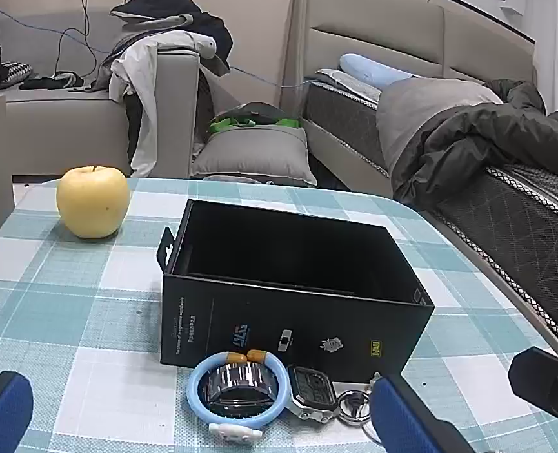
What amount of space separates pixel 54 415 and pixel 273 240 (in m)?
0.220

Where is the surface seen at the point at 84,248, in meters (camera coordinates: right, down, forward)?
(-0.189, 0.019, 0.355)

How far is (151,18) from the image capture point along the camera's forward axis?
51.30 inches

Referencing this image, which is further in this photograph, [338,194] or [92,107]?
[92,107]

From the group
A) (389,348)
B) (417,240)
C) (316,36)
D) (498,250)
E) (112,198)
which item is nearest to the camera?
(389,348)

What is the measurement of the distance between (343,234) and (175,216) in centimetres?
20.8

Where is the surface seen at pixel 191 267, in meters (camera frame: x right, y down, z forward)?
(-0.076, 0.036, 0.338)

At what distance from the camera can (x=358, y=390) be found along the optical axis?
263 mm

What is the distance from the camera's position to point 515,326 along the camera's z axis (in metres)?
0.382

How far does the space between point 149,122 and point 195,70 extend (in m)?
0.252

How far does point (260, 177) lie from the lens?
154.0 cm

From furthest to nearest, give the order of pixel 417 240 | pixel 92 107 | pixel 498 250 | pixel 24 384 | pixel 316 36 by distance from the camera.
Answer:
pixel 316 36
pixel 92 107
pixel 498 250
pixel 417 240
pixel 24 384

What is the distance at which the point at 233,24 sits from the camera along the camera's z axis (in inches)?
72.96

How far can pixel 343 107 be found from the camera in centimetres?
152.4

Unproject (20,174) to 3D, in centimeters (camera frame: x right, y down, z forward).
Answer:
(-96.5, -22.4, 127.0)

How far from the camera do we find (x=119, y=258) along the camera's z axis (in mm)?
352

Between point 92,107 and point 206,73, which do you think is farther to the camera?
point 206,73

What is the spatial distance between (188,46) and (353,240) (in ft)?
3.868

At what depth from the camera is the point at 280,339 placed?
0.792 feet

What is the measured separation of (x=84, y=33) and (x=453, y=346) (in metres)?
1.858

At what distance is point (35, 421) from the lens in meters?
0.177

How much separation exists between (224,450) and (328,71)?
5.933 ft
